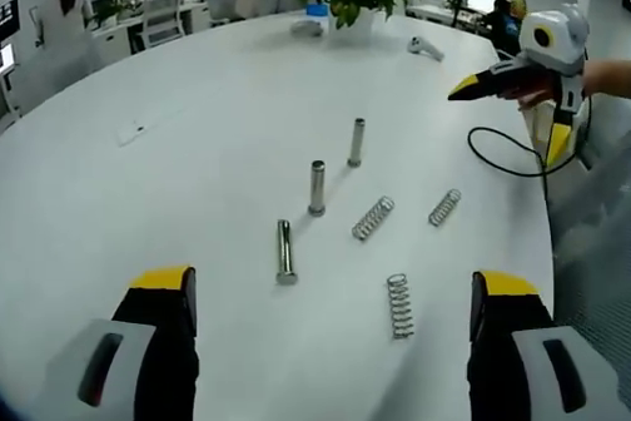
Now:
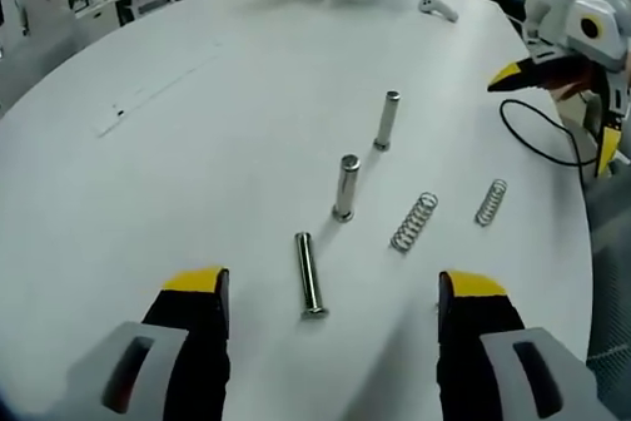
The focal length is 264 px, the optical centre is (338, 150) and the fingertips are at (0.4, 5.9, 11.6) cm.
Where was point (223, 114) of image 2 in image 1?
[227, 136]
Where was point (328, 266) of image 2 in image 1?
[301, 248]
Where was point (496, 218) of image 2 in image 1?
[448, 220]
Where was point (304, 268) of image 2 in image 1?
[283, 245]
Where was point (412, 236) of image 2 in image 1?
[370, 228]
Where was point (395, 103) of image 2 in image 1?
[361, 128]
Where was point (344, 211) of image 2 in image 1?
[317, 207]
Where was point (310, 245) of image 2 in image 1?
[288, 230]
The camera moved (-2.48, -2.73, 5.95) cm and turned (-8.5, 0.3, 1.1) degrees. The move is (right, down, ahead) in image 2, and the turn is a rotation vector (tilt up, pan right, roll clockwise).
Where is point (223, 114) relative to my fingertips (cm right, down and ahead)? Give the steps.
In image 1: (227, 136)
Lens distortion: too large to triangulate
Depth ~ 27.2 cm
Right of the camera ~ -12.8 cm
Down from the camera ~ -4.0 cm
Offset = (right, down, depth) - fingertips = (-12.8, -4.0, 27.2) - (0.4, 5.9, 11.6) = (-13.2, -9.9, 15.6) cm
Between the fingers? no
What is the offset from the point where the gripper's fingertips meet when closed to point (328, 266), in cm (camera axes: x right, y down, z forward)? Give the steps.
In image 1: (301, 248)
Lens distortion: small
Without the rotation = (301, 248) rotated by (8.5, -0.3, -1.1) degrees = (303, 206)
Disparity in y = 206 - 266 = -60 px
Pixels from centre = 206 - 150 = 56 px
Depth = (focal length * move down - pixels from centre * move ahead) / disparity = (264 * (-2.73) - 56 * 5.95) / (-60) = (-720.72 - 333.2) / (-60) = -1053.92 / (-60) = 17.6 cm
Right of the camera ~ -0.7 cm
Down from the camera ~ 8.2 cm
Offset = (right, down, depth) - fingertips = (-0.7, 8.2, 17.6) - (0.4, 5.9, 11.6) = (-1.1, 2.3, 6.0) cm
Between the fingers? no
